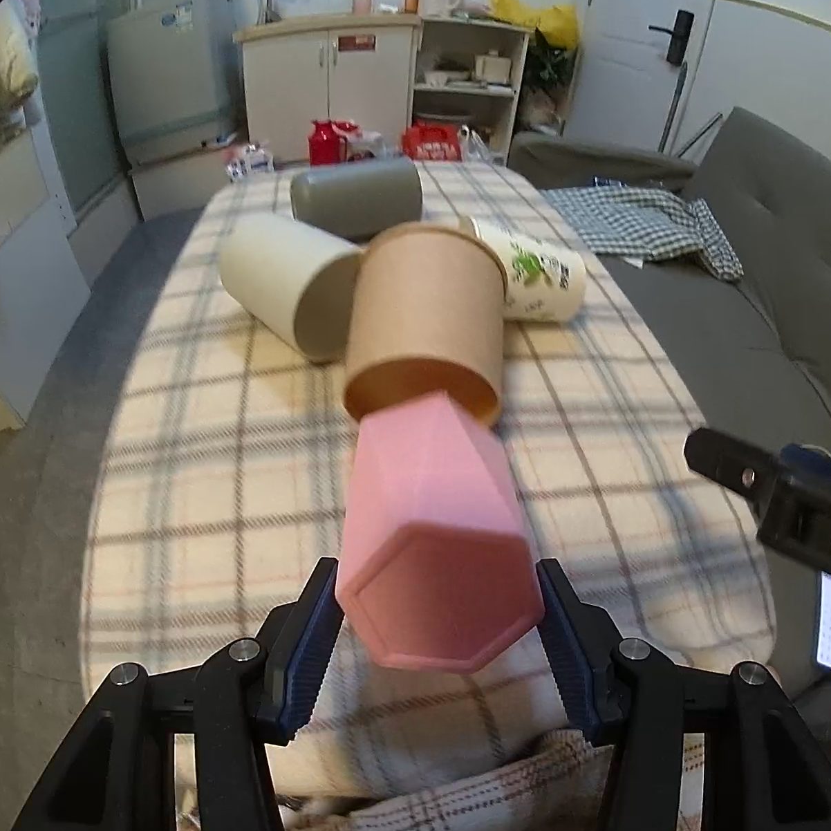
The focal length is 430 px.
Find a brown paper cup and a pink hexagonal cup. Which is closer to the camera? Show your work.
Brown paper cup: pixel (427, 303), depth ≈ 17.7 cm
Pink hexagonal cup: pixel (435, 572), depth ≈ 9.2 cm
Compare the depths: 9.2 < 17.7
Closer: pink hexagonal cup
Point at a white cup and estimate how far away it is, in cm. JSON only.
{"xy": [293, 275], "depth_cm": 20.2}
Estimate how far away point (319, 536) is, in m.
0.194
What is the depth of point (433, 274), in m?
0.185
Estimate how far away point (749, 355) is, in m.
0.638
